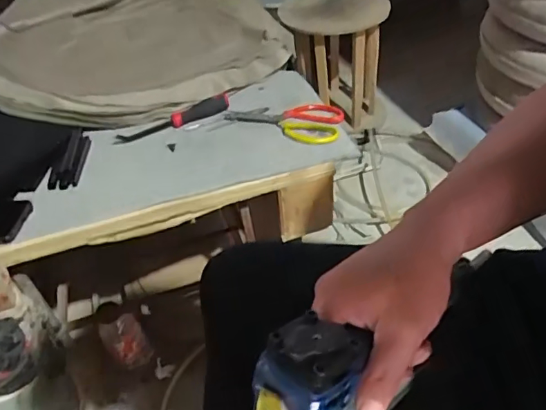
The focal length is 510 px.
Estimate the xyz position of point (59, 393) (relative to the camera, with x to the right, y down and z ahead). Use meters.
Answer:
(-0.252, 0.222, 0.617)

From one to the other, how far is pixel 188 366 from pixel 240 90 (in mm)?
555

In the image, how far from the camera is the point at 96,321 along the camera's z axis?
3.142ft

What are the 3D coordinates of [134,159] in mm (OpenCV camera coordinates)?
(-215, -72, 795)

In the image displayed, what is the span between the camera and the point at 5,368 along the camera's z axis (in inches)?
23.74

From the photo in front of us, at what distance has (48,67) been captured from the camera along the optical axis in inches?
44.75

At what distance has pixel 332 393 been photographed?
0.274m

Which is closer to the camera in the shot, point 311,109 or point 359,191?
point 311,109

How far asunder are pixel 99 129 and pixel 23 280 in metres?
0.266

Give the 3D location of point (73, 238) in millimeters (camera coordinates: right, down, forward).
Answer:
(-269, 44, 698)

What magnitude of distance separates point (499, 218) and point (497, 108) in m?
0.964

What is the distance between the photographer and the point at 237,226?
99.9 cm

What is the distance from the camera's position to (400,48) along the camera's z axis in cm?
144.6

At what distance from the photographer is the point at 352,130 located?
157.0 centimetres

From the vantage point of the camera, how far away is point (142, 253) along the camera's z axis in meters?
1.030

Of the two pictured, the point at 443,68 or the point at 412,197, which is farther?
the point at 443,68

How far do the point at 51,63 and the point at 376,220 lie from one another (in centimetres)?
84.8

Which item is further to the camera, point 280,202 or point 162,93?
point 162,93

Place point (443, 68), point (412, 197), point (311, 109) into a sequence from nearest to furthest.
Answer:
point (311, 109), point (412, 197), point (443, 68)

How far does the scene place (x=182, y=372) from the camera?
104.9cm

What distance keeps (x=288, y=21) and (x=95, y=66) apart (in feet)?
1.680

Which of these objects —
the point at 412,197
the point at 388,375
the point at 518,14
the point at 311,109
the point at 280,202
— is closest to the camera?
the point at 388,375
